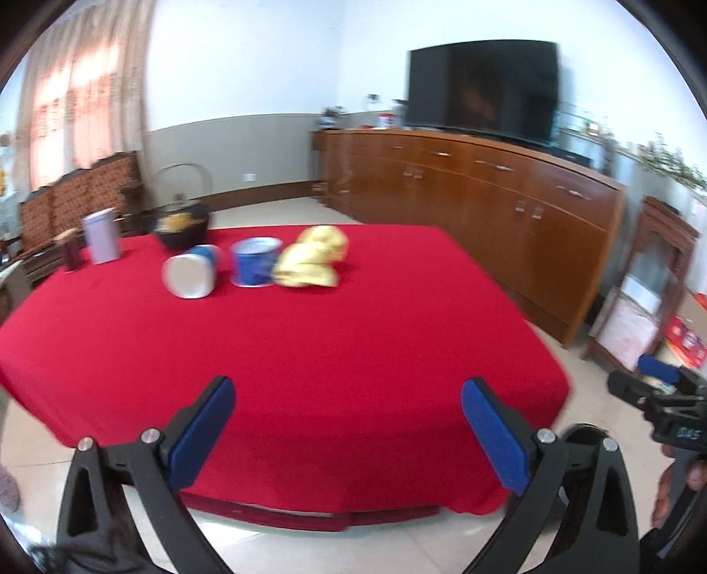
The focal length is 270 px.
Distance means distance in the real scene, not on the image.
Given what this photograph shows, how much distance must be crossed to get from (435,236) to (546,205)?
2.390ft

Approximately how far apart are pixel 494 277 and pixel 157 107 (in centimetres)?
306.8

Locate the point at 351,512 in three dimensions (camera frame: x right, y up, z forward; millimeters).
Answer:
(9, -393, 390)

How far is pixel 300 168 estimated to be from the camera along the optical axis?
2.652 m

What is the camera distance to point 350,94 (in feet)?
7.361

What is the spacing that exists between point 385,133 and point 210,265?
5.393 ft

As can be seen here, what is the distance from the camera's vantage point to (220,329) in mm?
303

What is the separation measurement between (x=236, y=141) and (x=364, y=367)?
274.7 centimetres

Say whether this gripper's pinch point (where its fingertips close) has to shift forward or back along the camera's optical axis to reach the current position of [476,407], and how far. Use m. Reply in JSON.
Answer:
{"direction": "back", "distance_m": 0.037}

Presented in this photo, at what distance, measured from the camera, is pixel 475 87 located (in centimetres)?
110.4

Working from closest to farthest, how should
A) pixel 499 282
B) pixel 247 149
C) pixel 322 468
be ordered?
1. pixel 322 468
2. pixel 499 282
3. pixel 247 149

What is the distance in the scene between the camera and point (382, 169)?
5.539 feet

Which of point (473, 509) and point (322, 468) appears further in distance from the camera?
point (473, 509)

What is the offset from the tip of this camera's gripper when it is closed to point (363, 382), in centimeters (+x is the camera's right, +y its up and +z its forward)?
(1.6, -4.2, 11.7)

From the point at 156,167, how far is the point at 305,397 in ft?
9.155

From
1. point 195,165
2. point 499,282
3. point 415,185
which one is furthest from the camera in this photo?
point 195,165

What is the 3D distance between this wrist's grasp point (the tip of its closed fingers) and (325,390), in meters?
0.119

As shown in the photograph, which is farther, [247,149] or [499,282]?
[247,149]

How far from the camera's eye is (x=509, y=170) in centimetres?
95.1

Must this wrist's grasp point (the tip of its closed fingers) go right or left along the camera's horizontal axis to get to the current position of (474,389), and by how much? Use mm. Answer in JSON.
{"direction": "right", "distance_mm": 53}

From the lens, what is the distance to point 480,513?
366mm

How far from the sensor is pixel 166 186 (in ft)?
6.666

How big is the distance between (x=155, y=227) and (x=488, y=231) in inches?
52.30

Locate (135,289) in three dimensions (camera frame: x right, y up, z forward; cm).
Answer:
(-37.6, 2.1, 37.3)

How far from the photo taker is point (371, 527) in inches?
17.23

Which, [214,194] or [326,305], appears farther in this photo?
[214,194]

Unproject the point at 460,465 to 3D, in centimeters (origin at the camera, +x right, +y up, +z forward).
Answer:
(15.3, -22.0, 29.0)
